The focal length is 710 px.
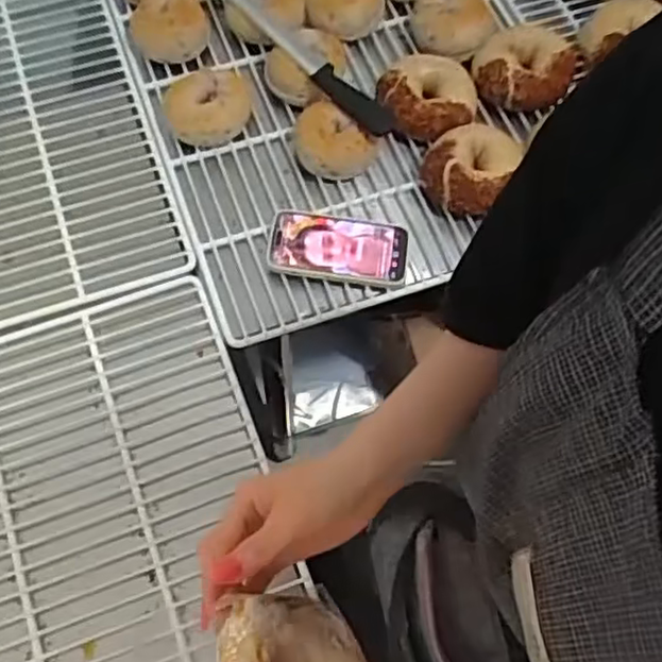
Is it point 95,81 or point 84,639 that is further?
point 95,81

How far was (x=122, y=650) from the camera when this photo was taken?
0.60m

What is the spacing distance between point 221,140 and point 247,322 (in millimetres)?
220

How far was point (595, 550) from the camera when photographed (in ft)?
1.01

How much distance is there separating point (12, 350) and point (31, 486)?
144 millimetres

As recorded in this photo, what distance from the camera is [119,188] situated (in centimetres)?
79.7

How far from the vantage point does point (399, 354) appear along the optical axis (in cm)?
124.5

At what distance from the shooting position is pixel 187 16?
833 millimetres

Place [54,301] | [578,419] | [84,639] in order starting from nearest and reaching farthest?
1. [578,419]
2. [84,639]
3. [54,301]

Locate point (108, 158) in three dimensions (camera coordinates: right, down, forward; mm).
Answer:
(-252, -195, 811)

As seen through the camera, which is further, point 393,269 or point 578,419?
point 393,269

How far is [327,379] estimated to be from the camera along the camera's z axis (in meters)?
1.30

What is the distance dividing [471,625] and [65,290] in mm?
518

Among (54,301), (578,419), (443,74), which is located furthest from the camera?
(443,74)

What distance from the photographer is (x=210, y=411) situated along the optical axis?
27.75 inches

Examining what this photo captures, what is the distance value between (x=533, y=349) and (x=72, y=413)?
1.645 feet

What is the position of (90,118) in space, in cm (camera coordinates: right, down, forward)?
(-27.9, -24.6, 83.2)

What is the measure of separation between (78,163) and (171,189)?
0.12 m

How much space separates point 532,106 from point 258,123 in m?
0.31

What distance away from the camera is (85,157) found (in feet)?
2.67

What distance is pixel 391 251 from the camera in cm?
75.0

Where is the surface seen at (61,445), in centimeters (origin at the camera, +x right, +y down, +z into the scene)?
(-26.5, 11.3, 68.6)
